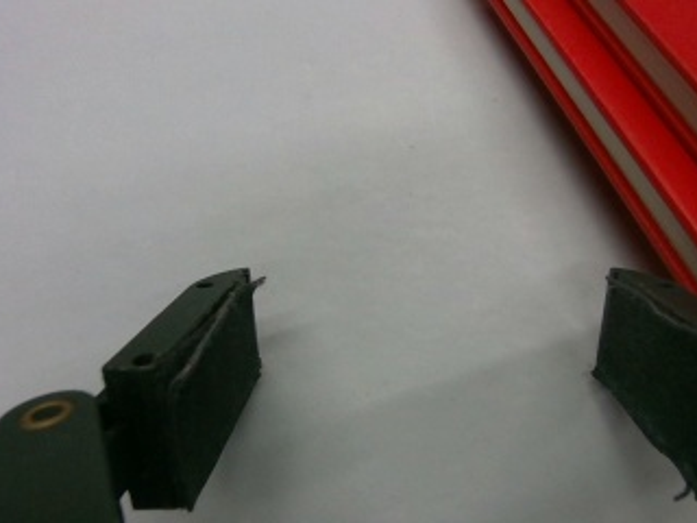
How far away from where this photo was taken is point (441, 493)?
0.306ft

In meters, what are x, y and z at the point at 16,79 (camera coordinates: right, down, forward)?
(-0.100, -0.055, 0.153)

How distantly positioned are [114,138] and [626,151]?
0.136 metres

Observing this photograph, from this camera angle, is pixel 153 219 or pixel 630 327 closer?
pixel 630 327

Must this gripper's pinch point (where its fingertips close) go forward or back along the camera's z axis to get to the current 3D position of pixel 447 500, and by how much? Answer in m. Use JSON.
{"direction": "back", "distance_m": 0.019}

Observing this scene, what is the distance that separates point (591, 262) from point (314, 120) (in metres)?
0.087

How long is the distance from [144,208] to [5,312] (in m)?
0.039

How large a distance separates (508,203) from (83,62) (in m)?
0.138

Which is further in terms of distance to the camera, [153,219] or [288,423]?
[153,219]

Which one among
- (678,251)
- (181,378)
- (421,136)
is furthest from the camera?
(421,136)

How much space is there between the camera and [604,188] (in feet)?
0.414

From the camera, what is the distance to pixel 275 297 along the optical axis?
4.54 inches

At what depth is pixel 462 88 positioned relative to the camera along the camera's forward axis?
5.76 inches

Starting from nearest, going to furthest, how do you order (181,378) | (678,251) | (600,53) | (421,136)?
(181,378)
(678,251)
(600,53)
(421,136)

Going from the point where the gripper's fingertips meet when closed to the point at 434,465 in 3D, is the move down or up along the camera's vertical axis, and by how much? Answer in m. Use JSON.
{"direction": "down", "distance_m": 0.034}

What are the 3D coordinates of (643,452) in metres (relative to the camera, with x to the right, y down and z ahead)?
(0.063, 0.041, 0.094)

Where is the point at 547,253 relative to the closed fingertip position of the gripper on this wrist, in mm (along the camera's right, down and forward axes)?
(31, -10, 5)

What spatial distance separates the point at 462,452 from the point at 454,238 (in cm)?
5.2

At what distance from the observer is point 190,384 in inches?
2.63

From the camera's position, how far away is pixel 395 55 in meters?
0.154

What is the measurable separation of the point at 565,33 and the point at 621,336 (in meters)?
0.086

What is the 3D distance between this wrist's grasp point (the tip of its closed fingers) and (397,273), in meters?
0.010

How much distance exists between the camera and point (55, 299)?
4.62 inches

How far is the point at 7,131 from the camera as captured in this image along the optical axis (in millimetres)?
143

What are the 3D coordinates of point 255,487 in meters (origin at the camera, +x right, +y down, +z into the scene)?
(-0.018, 0.045, 0.096)

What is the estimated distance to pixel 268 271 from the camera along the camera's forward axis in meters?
0.119

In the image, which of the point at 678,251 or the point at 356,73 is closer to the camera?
the point at 678,251
